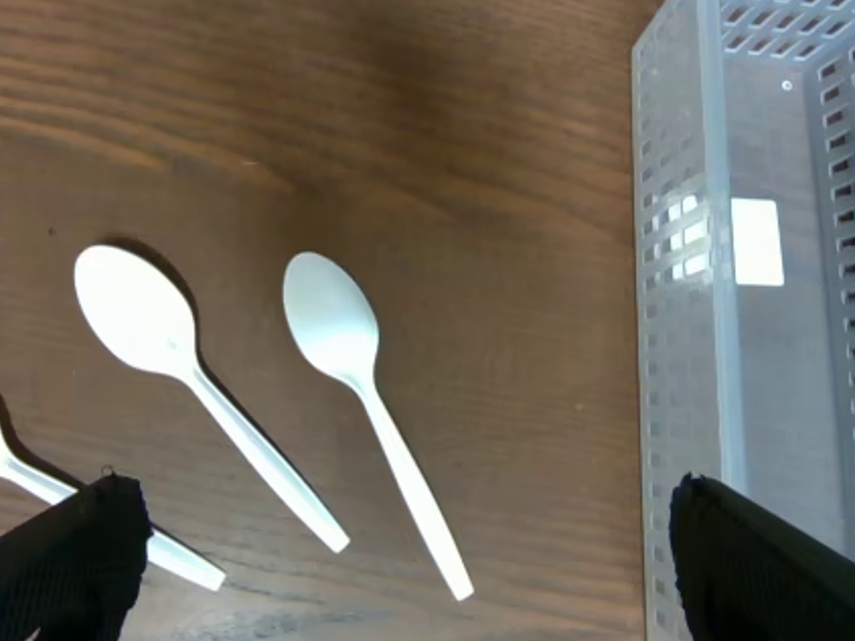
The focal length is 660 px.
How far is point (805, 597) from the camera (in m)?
0.065
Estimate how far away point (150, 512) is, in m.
0.280
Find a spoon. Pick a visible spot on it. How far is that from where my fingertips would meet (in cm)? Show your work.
Where the fingertips would meet: at (395, 512), depth ≈ 9.5 cm
Spoon: at (327, 307), depth ≈ 30.2 cm
Ahead = object depth − fingertip depth = 30.2 − 9.5 = 20.7 cm
Right of the fingertips ≈ -3.3 cm
Down from the fingertips ≈ -2.1 cm
Distance = √(ahead² + right² + down²) = √(20.7² + (-3.3)² + (-2.1)²) = 21.1 cm
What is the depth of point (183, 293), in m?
0.300
